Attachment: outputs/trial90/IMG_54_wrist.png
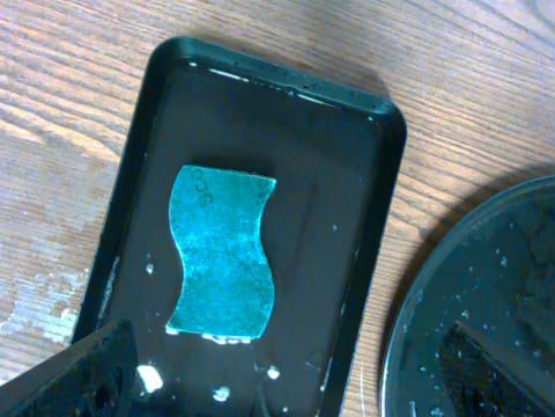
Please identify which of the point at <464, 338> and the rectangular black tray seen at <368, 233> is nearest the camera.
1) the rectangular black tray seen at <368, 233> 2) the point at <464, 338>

2

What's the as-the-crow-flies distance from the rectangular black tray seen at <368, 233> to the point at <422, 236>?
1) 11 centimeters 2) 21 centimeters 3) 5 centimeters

3

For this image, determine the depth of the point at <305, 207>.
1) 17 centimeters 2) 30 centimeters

2

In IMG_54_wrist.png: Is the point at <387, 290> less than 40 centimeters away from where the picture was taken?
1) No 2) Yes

2

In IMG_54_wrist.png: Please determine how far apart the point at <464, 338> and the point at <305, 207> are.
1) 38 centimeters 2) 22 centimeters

2

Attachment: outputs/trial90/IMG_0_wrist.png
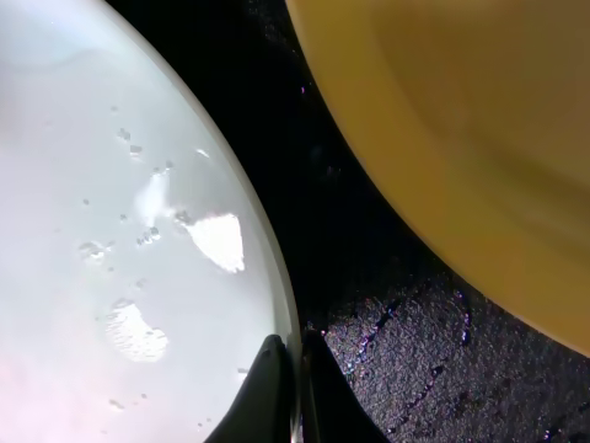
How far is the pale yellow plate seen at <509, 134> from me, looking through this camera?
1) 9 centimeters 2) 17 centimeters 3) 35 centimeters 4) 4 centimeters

1

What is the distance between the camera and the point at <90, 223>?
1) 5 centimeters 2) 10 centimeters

2

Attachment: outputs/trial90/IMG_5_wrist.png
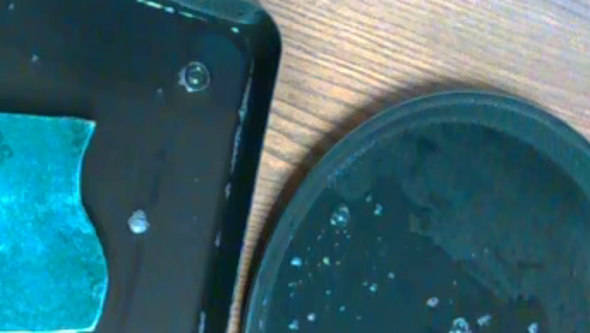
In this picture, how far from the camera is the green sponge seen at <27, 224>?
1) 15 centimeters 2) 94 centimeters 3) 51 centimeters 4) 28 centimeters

4

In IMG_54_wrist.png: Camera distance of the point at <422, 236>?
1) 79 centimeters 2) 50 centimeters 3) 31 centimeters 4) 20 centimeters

3

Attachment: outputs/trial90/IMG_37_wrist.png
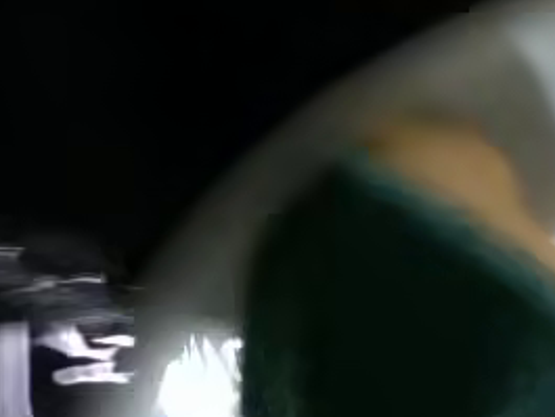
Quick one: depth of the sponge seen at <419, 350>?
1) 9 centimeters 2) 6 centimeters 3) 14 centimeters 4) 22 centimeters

1

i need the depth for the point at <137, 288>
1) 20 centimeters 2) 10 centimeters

2

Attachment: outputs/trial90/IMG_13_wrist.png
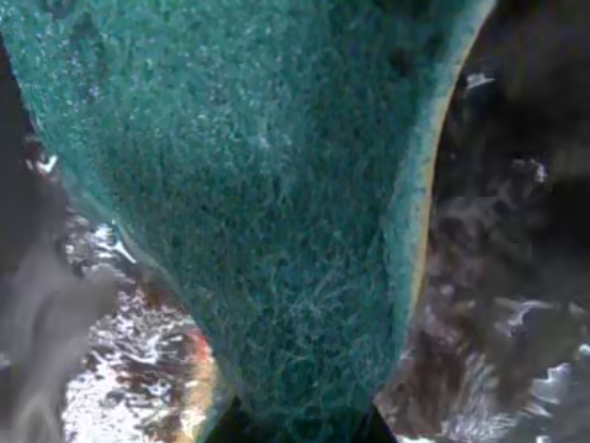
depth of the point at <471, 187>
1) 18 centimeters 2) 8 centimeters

2

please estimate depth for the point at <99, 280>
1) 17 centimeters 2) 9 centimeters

2

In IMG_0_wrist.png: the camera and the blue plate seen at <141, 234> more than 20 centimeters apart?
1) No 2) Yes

1

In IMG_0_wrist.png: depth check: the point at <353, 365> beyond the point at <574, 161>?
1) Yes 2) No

1

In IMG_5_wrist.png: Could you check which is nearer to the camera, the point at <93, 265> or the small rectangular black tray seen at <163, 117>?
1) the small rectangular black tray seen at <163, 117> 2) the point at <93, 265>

2

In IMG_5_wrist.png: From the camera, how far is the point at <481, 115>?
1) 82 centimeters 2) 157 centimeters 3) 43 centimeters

3

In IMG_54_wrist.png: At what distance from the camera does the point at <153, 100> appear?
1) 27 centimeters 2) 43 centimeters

1

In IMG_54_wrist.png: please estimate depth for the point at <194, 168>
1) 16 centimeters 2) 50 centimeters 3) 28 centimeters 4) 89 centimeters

3

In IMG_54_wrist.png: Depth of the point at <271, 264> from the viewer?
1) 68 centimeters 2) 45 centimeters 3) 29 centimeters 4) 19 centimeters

3

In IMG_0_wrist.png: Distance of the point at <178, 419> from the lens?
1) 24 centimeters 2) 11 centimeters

2

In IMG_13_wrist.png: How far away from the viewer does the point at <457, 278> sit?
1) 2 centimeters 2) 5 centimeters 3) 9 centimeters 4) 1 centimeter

3

